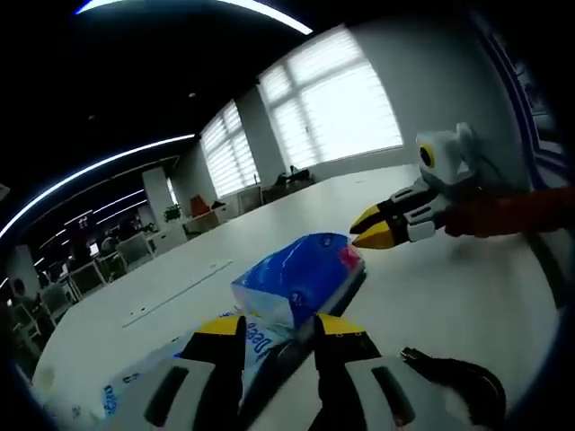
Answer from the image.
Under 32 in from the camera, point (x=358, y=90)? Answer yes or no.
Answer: No.
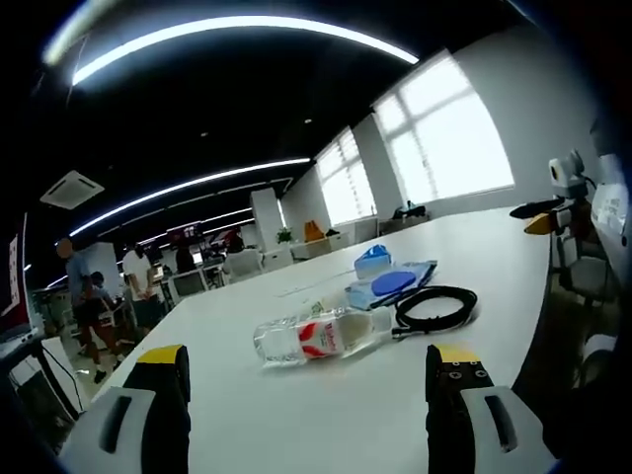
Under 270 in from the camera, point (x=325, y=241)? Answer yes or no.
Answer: Yes.
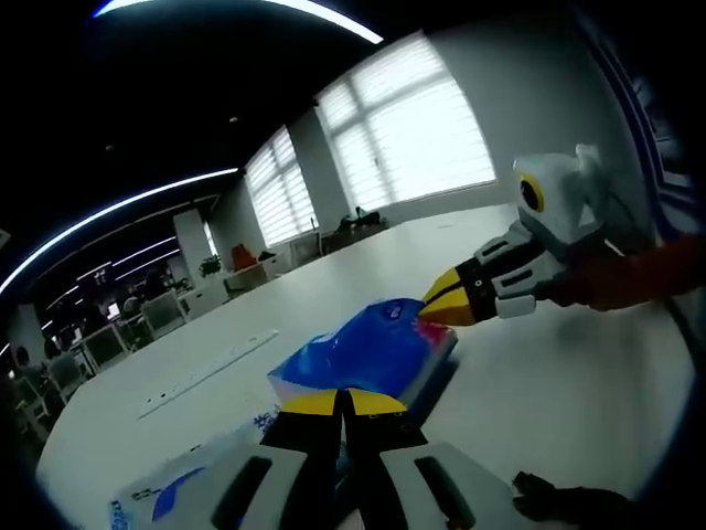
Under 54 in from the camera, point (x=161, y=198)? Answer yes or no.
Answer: No.
